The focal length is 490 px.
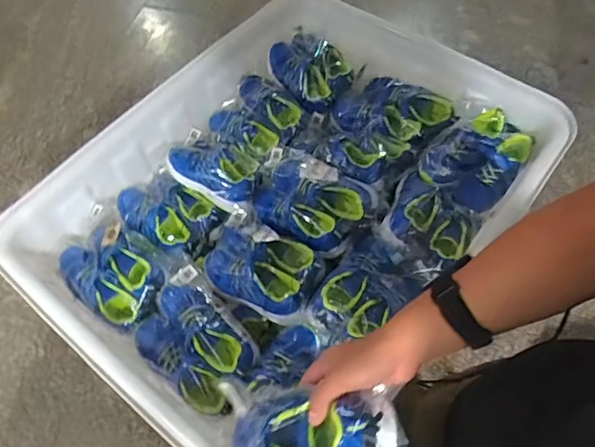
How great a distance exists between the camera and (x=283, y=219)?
1.00 metres

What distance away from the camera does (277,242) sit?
3.115 feet

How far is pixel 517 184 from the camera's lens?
3.375ft

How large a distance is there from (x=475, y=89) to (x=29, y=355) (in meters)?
1.41

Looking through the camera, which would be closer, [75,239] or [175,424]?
[175,424]

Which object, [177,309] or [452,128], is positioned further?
[452,128]

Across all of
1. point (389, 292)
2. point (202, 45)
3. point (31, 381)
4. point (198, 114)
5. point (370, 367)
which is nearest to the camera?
point (370, 367)

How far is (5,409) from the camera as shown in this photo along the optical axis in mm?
1360

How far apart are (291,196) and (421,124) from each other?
0.36 meters

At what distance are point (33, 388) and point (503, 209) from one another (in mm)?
1338

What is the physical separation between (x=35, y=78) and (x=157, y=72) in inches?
19.01

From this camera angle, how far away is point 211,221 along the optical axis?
100.9cm

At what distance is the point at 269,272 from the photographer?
36.33 inches

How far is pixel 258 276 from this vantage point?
897mm

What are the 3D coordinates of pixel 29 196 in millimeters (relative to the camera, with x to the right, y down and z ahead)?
(-502, -50, 909)

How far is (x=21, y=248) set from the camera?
0.93 m

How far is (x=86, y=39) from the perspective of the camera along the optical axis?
2.03 metres

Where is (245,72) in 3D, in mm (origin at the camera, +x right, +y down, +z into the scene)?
(-127, -367, 1208)

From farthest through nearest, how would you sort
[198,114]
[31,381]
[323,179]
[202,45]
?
[202,45]
[31,381]
[198,114]
[323,179]

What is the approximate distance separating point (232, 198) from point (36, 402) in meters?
0.90

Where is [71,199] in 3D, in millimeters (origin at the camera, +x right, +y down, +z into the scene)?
(-456, -49, 986)

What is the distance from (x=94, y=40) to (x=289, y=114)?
1337 millimetres

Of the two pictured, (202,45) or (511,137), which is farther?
(202,45)
